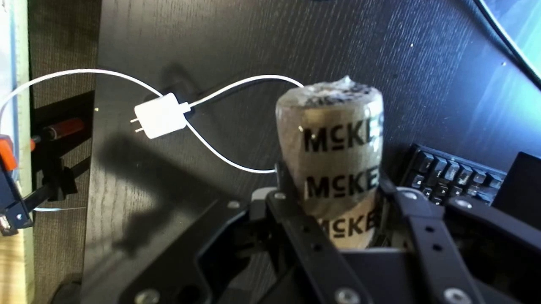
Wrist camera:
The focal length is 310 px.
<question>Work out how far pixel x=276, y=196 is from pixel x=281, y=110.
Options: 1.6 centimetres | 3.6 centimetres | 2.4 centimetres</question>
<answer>3.6 centimetres</answer>
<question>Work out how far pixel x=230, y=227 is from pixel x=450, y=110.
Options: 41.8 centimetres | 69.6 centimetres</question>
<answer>41.8 centimetres</answer>
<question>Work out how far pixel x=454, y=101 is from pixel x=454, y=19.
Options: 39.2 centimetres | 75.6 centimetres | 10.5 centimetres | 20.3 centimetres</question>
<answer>10.5 centimetres</answer>
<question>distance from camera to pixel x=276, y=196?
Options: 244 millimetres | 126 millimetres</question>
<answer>126 millimetres</answer>
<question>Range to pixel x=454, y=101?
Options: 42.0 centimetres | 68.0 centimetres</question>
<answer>42.0 centimetres</answer>
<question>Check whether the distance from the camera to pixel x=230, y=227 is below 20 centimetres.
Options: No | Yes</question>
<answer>Yes</answer>
